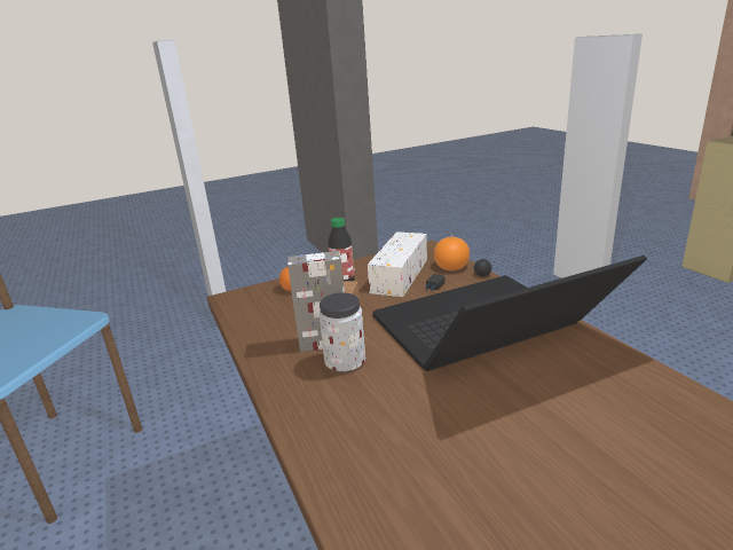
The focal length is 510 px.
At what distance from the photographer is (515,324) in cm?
82.0

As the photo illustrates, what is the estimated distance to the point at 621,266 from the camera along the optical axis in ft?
2.524

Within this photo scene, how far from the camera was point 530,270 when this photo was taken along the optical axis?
2.777 metres

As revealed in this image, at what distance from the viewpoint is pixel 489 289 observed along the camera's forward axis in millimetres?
1079

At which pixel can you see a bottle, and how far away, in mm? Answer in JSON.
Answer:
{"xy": [344, 245], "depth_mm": 1134}

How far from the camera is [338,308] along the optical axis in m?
0.820

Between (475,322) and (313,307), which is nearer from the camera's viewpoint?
(475,322)

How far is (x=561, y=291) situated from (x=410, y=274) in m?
0.422

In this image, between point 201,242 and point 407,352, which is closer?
point 407,352

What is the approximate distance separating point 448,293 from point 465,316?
37.7cm

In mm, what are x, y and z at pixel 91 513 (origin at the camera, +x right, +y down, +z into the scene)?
(-801, 694, 1495)

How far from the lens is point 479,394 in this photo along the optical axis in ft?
2.585

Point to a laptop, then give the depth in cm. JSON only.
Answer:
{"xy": [496, 313], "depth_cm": 73.5}

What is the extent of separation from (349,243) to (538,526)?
0.708 metres

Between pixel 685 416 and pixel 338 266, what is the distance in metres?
0.557

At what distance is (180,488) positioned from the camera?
5.112 feet

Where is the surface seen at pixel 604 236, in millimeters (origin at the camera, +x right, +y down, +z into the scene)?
(1088, -176, 2354)

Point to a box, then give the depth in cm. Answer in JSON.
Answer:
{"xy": [397, 264], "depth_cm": 108.5}

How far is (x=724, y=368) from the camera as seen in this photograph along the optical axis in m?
1.904

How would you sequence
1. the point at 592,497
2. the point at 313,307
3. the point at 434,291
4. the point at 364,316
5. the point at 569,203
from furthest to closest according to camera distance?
the point at 569,203 → the point at 434,291 → the point at 364,316 → the point at 313,307 → the point at 592,497
